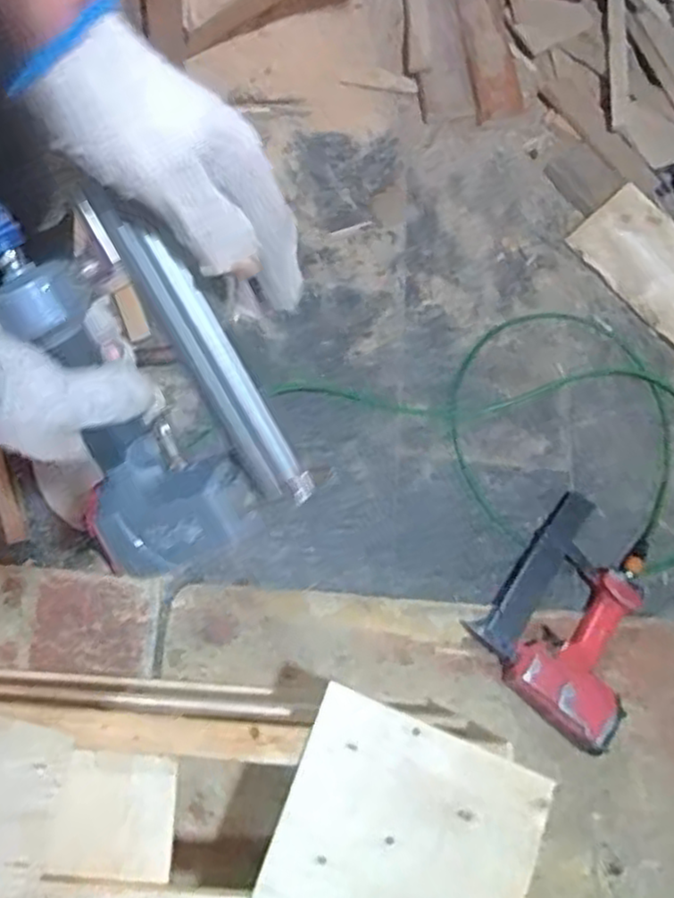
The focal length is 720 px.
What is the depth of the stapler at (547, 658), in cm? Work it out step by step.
Edge pixels: (644, 545), (524, 701)
Physical size ~ 30.0 cm
Size in the image = sqrt((644 - 524)**2 + (701 - 545)**2) = 197 px
Depth = focal length * physical size / size in the image = 720 * 30.0 / 197 = 109.6 cm
